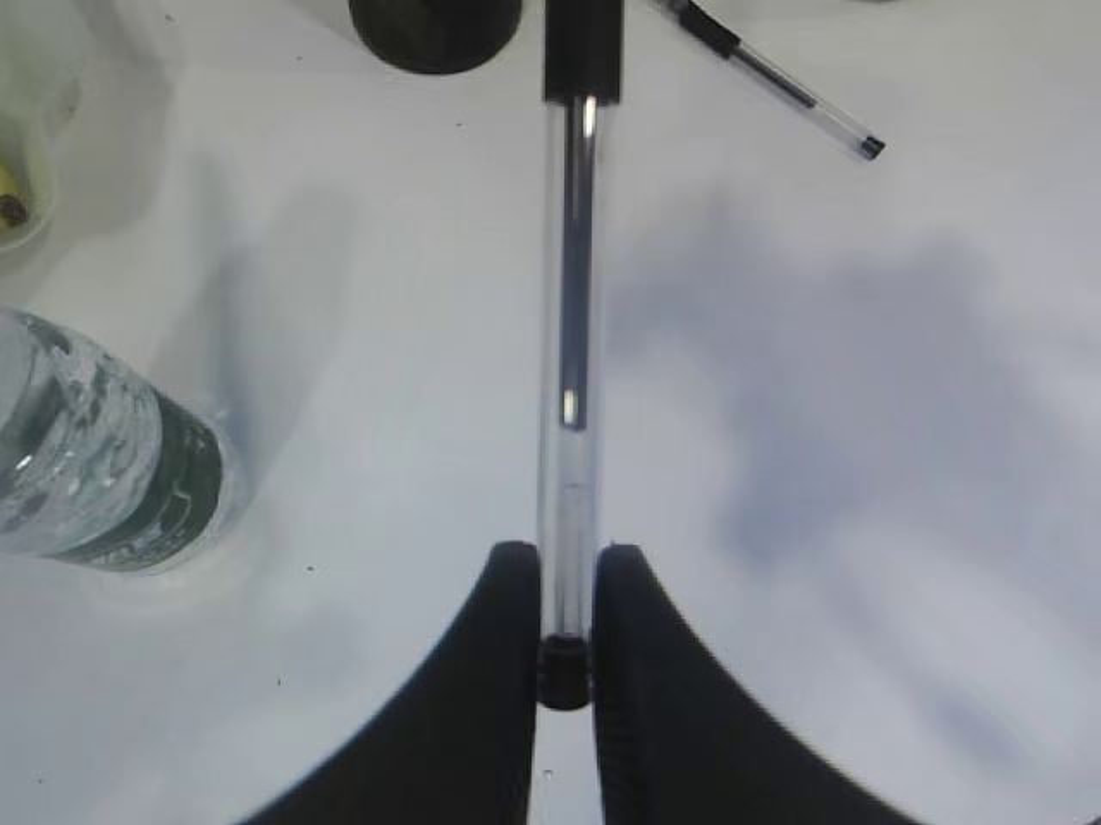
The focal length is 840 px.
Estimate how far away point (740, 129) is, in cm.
38.8
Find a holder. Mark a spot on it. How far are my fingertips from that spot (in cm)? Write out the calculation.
Where the fingertips would meet: at (567, 606), depth ~ 12.0 cm
Holder: at (434, 31), depth ~ 36.6 cm
Forward = object depth - fingertip depth = 36.6 - 12.0 = 24.6 cm
Right of the fingertips ~ -5.3 cm
Down from the fingertips ~ -18.3 cm
Straight-line distance = sqrt(forward**2 + right**2 + down**2) = sqrt(24.6**2 + (-5.3)**2 + (-18.3)**2) = 31.1 cm
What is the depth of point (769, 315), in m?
0.360
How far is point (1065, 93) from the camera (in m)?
0.404
